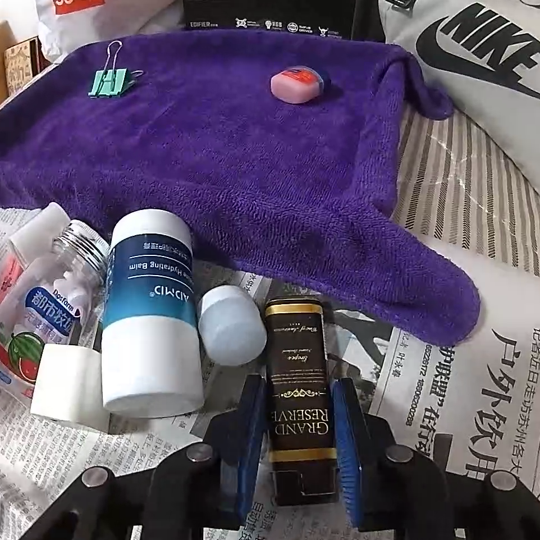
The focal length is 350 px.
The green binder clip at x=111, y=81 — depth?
Depth: 22.4 cm.
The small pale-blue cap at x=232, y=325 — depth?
Depth: 11.4 cm.
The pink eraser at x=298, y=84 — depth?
Depth: 20.3 cm.
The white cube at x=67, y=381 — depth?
Depth: 9.9 cm.
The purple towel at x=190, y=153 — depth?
Depth: 18.6 cm.
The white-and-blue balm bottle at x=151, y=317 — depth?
Depth: 10.4 cm.
